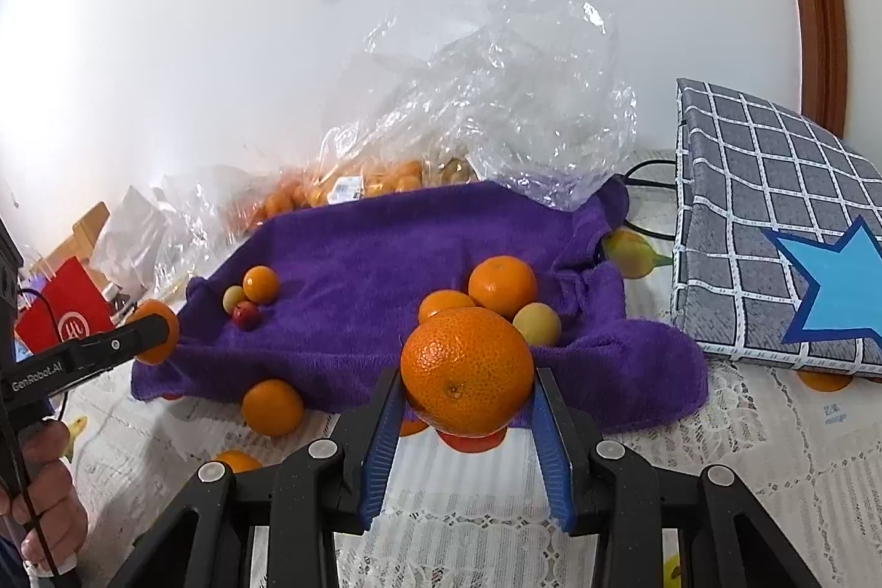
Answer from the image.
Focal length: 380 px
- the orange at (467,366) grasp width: 1.6 inches
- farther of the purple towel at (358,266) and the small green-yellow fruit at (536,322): the purple towel
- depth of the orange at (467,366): 4.1 inches
